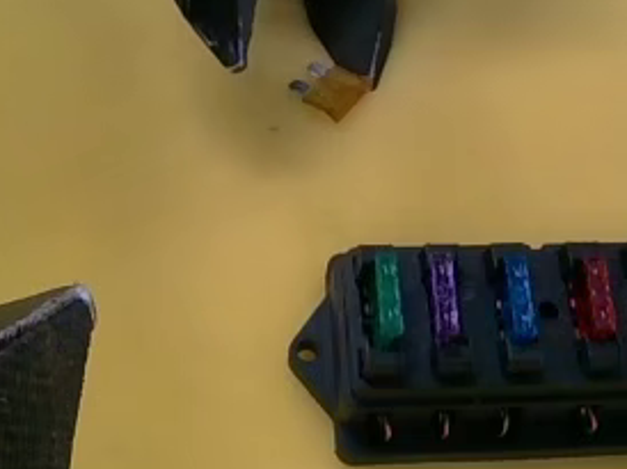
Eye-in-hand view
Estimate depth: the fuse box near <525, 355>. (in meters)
approx. 0.189 m
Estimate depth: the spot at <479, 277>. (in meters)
approx. 0.202 m
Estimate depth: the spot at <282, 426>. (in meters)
approx. 0.211 m
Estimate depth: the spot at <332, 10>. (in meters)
approx. 0.257 m
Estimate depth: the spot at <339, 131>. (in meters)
approx. 0.246 m
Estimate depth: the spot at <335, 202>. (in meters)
approx. 0.237 m
